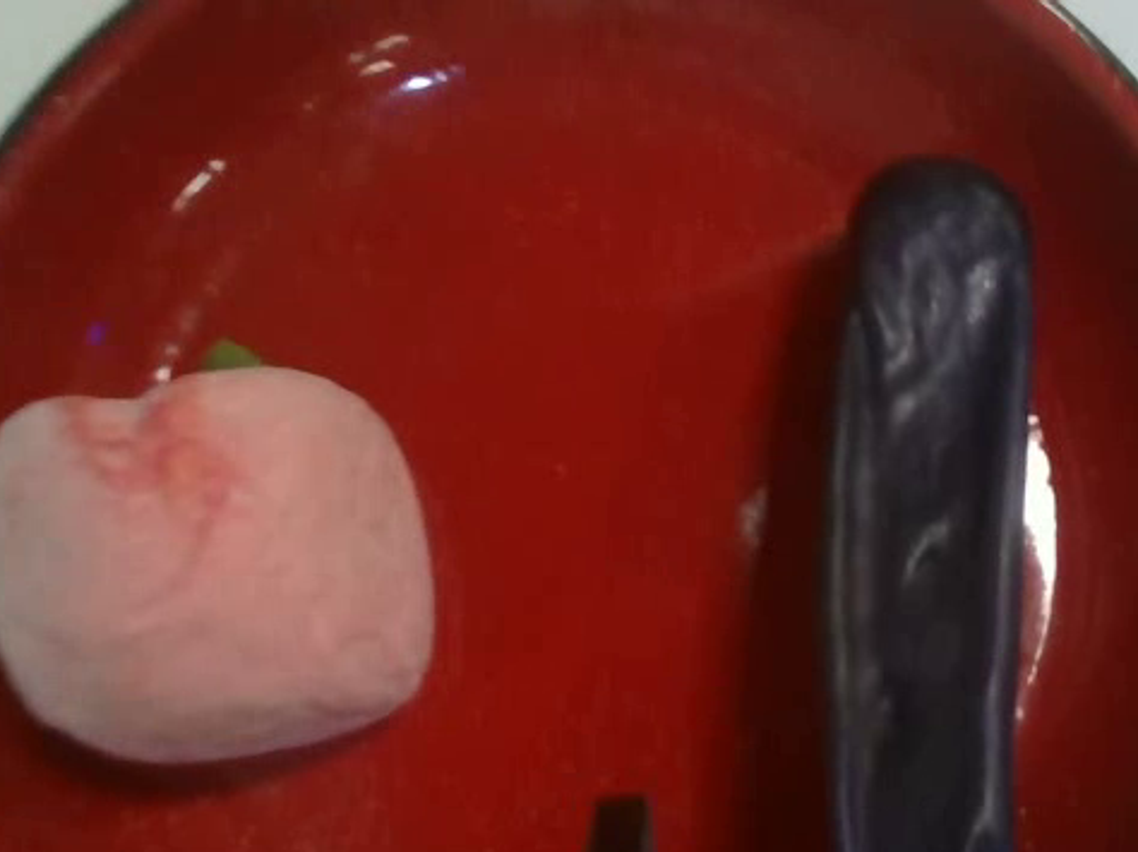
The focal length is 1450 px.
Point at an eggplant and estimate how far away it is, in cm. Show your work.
Location: (927, 469)
Endpoints: (826, 611), (1018, 615)
Span in pixels = √((1018 − 826)² + (615 − 611)²) = 192 px
Real span ≈ 3.2 cm
Distance from the camera = focal length × real span ÷ span in pixels = 1450 × 3.2 ÷ 192 = 24.2 cm
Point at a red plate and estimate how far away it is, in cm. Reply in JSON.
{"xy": [543, 222], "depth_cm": 28.7}
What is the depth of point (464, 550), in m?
0.276
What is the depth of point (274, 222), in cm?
28.0
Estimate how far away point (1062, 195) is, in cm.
28.3
